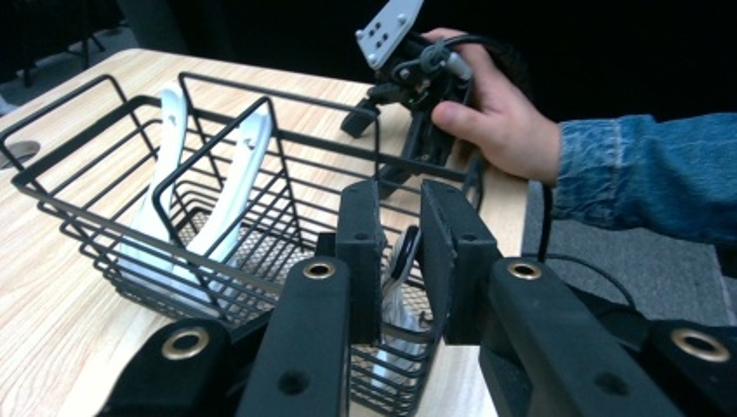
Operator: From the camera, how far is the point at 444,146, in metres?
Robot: 0.299
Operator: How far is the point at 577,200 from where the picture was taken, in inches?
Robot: 12.1
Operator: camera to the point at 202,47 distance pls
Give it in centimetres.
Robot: 144.8
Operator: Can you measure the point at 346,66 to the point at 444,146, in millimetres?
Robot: 1007
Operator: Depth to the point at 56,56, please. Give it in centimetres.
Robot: 199.6
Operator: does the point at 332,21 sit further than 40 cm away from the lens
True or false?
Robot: true
